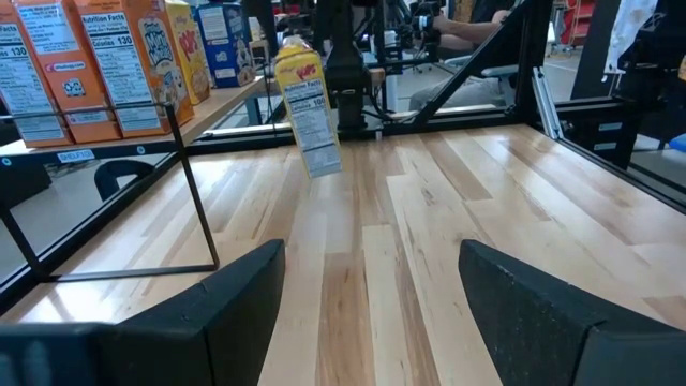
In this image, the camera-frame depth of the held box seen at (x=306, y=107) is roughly 325 mm.
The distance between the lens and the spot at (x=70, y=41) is 285 mm.
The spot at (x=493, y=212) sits 430 mm from the camera.
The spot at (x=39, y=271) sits 380 mm from the camera.
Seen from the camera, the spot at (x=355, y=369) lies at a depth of 256 mm.
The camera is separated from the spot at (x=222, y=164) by 684 mm.
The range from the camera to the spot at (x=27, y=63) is 292 mm.
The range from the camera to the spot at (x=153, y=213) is 514 mm.
